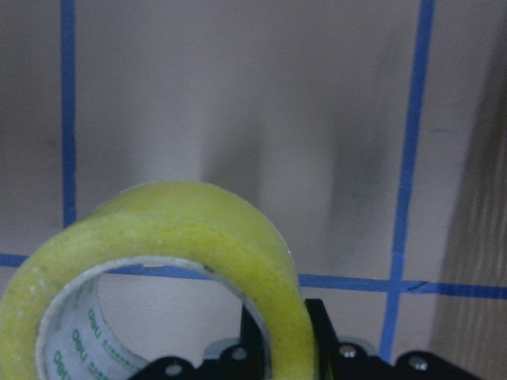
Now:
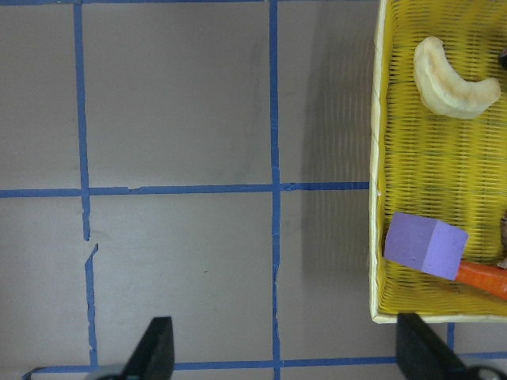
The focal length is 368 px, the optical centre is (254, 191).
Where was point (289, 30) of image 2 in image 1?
[457, 14]
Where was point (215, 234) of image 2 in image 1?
hidden
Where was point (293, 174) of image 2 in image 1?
[426, 268]
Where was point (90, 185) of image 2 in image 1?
hidden
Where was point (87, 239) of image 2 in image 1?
hidden
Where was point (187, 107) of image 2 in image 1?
[256, 139]
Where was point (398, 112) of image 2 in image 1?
out of view
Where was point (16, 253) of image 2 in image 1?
out of view
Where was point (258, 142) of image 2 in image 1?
[374, 209]
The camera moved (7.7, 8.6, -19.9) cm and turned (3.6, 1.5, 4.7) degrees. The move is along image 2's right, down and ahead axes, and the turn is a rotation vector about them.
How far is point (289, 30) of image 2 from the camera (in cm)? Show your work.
Same point in image 1: (457, 14)
Lens distortion: small
With the camera's turn undone = (457, 14) rotated by (-3.6, -1.5, -4.7) degrees = (426, 29)
Parallax in x = 426 - 289 = 137 px
Pixels from centre = 426 - 254 = 172 px
Depth = (focal length * move right - pixels from centre * move ahead) / parallax = (368 * 7.7 - 172 * (-19.9)) / 137 = (2833.6 - (-3422.8)) / 137 = 6256.4 / 137 = 45.7 cm
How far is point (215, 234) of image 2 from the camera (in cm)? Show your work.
Same point in image 1: hidden, so can't triangulate
Depth ≈ 47.9 cm
